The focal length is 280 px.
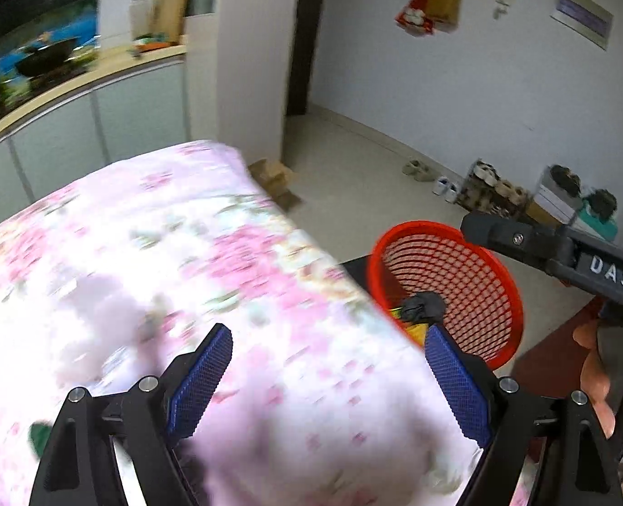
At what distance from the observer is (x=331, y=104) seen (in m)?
2.15

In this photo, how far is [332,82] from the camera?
6.586 feet

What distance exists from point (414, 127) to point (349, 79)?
25.86 inches

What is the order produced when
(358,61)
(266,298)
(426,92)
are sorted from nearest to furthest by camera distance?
(266,298) < (426,92) < (358,61)

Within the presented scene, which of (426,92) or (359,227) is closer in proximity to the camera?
(359,227)

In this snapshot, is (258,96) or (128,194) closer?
(128,194)

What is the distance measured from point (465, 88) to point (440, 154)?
0.53 m

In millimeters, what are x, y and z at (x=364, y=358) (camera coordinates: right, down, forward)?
(39, 79, 197)

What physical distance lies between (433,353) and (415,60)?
6.536 feet

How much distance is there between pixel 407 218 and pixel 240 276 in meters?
1.33

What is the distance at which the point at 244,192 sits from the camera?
0.32m

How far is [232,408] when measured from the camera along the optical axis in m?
0.16

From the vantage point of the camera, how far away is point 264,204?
0.31 meters

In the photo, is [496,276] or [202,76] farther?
[202,76]

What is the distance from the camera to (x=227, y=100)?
0.84m

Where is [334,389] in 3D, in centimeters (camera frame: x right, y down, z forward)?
(1.5, 9.6, 18.0)

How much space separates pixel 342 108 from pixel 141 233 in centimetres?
223.0

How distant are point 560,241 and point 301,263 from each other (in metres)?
0.21

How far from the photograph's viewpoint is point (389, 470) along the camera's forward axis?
0.14 meters

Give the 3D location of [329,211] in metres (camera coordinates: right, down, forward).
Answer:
(0.088, -0.208, 1.380)

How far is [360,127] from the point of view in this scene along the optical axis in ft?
6.74

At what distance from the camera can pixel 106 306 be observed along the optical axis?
0.646ft

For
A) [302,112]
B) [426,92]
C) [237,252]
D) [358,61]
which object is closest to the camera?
[237,252]
